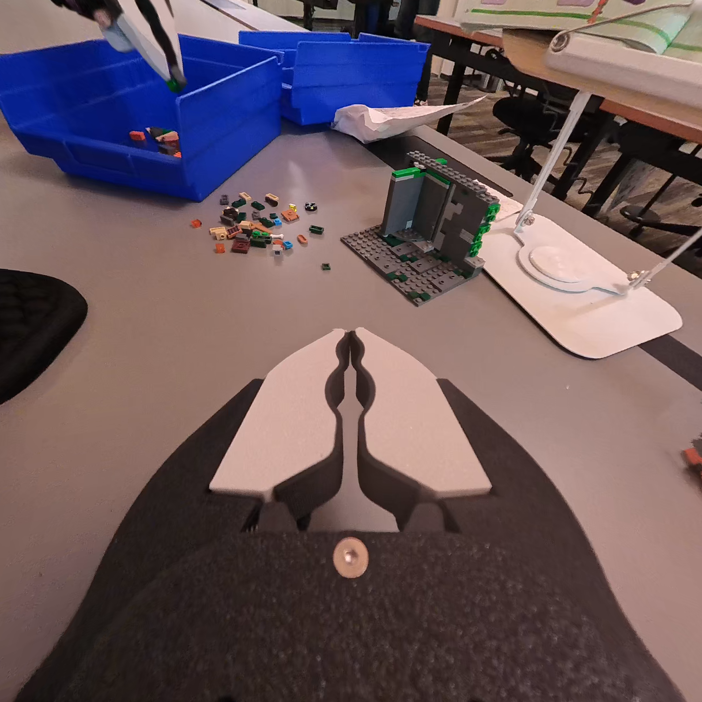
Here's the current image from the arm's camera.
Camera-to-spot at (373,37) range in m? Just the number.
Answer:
0.617
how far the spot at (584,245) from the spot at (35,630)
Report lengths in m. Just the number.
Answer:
0.564
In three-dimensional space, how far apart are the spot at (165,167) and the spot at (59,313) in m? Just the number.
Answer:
0.195
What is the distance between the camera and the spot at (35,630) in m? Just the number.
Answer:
0.132
